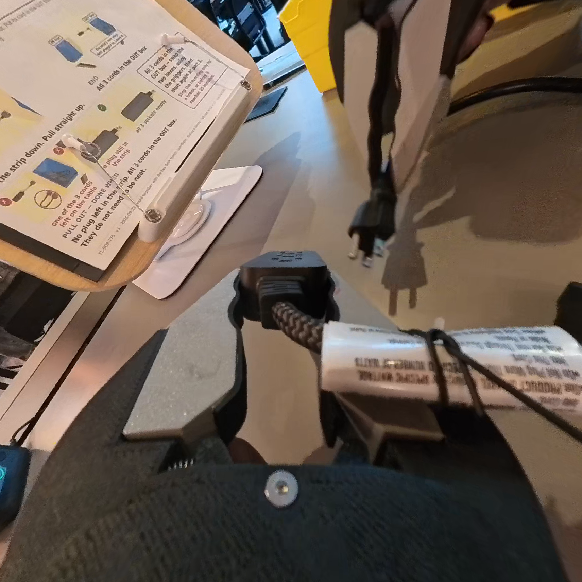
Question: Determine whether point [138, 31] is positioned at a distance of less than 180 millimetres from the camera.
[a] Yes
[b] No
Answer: [b] No

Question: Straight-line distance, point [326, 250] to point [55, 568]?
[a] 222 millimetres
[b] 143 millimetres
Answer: [a] 222 millimetres

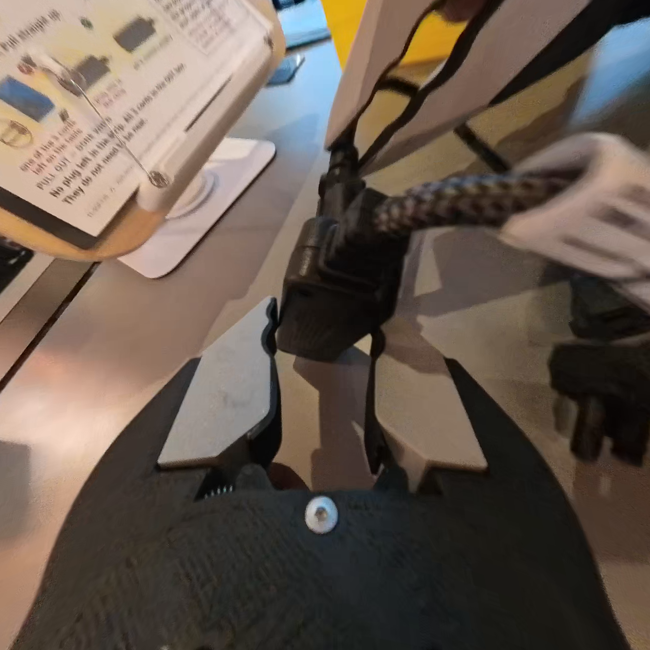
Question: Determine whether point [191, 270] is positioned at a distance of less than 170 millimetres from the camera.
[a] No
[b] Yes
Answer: [a] No

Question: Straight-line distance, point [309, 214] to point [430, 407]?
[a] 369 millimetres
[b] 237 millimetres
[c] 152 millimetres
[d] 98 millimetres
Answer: [b] 237 millimetres

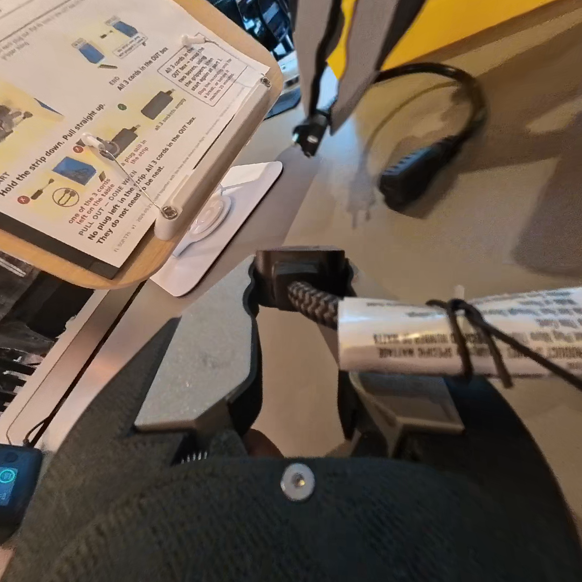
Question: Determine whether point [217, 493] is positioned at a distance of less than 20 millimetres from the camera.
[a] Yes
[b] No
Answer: [b] No

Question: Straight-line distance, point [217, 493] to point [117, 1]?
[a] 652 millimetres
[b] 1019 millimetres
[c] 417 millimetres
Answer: [c] 417 millimetres

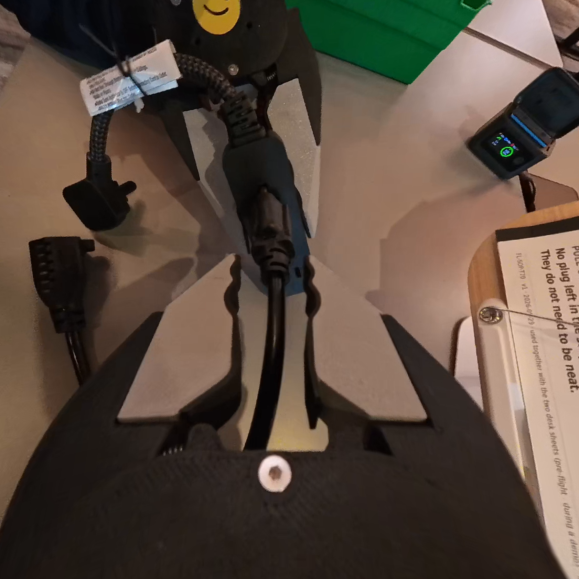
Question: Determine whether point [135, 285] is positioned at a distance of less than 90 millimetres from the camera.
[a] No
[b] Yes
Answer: [a] No

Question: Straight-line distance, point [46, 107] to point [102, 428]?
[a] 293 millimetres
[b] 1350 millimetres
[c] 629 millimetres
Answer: [a] 293 millimetres

